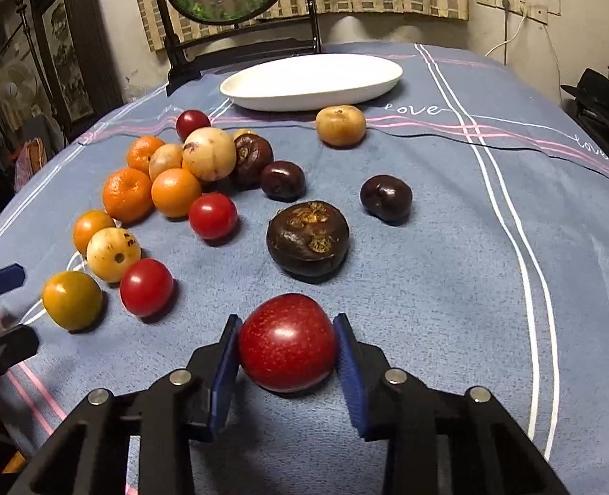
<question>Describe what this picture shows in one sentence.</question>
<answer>A gripper reaches around a shiny red round fruit on a blue cloth, with more round fruits and vegetables in various colours and a white dish behind it.</answer>
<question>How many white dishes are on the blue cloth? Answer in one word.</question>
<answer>One</answer>
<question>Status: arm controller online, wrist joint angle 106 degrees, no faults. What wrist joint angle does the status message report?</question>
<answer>106 degrees</answer>
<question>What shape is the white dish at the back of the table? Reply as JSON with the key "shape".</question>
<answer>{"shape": "oval"}</answer>
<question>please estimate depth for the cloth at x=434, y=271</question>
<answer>5.5 in</answer>
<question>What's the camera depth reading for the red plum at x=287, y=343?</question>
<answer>3.6 in</answer>
